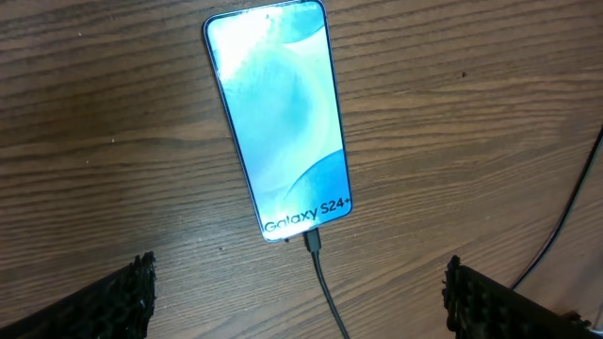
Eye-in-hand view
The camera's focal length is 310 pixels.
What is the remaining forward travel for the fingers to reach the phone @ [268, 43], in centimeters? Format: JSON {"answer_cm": 12.9}
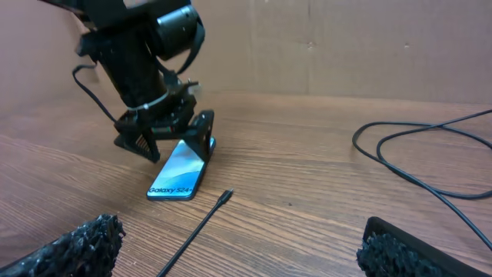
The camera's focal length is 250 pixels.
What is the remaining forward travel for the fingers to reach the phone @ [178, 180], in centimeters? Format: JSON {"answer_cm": 25.2}
